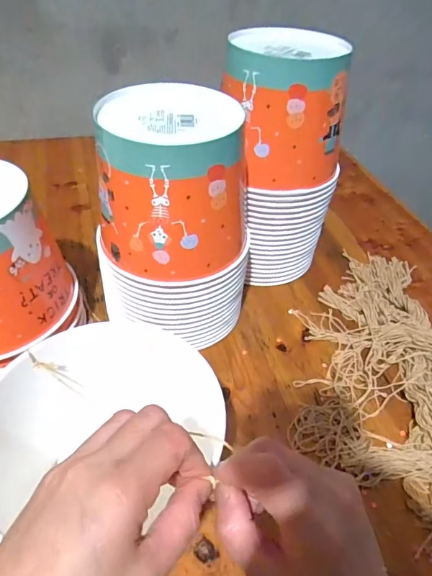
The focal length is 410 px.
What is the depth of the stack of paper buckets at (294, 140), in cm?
50.6
